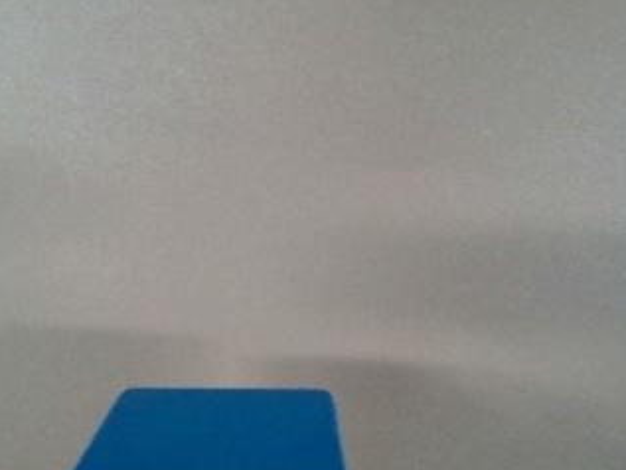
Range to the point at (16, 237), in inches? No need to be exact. 10 inches
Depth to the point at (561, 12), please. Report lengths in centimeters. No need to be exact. 24 centimeters
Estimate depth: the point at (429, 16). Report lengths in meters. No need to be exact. 0.24 meters
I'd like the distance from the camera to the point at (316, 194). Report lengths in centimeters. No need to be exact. 24 centimeters
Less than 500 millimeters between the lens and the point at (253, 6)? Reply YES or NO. YES
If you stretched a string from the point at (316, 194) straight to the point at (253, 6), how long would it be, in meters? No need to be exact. 0.06 meters
